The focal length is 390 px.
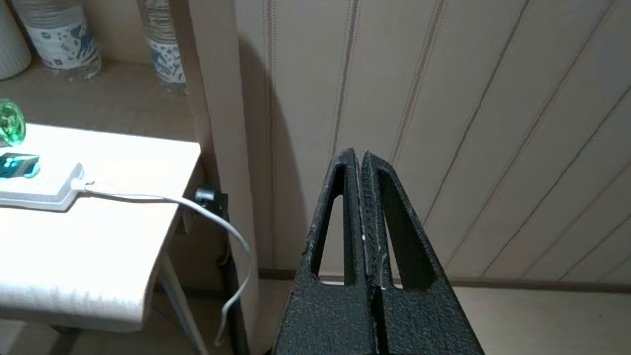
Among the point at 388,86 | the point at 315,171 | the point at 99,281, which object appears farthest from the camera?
the point at 315,171

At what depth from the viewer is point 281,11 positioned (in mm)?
578

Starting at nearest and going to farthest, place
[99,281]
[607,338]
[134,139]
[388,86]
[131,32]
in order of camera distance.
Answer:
[99,281] → [134,139] → [131,32] → [388,86] → [607,338]

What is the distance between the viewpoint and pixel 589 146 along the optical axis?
0.760 metres

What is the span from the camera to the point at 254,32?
23.89 inches

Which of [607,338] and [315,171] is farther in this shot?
[607,338]

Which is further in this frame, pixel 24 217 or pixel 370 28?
pixel 370 28

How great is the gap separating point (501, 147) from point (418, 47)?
0.999ft

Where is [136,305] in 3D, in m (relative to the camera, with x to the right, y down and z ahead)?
(-0.171, 0.123, 0.379)

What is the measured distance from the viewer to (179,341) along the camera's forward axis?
43.96 inches

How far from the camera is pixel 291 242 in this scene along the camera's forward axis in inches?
45.23

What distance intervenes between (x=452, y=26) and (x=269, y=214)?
0.635 metres

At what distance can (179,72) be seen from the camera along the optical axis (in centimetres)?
53.4

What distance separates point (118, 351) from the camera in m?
1.090

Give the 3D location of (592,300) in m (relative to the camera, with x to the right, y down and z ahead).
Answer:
(0.955, 0.426, 1.318)

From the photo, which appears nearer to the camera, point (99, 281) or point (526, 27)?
point (99, 281)

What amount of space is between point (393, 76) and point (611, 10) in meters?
0.318

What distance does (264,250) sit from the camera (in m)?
1.175

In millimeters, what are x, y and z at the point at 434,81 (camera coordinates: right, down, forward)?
(201, -163, 664)

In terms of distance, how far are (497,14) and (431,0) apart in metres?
0.100

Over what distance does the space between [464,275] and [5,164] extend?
1209mm

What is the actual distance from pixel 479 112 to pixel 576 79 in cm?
15.8

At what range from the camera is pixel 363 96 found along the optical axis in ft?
2.301
